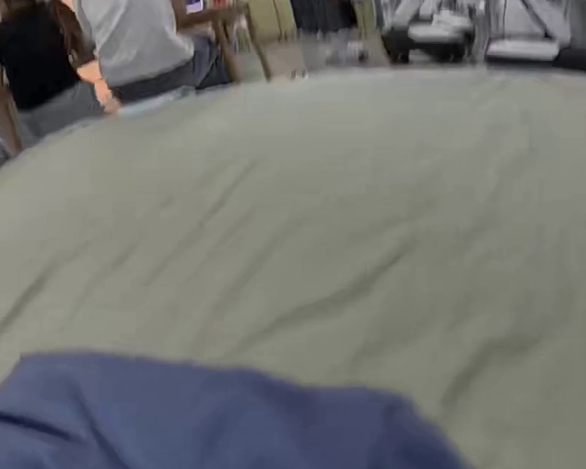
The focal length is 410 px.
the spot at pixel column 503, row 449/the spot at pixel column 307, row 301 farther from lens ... spot at pixel column 307, row 301
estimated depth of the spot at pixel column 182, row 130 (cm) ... 76
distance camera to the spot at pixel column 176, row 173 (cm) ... 55
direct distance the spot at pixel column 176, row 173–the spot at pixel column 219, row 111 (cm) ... 34
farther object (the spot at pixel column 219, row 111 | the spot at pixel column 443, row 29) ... spot at pixel column 443, row 29
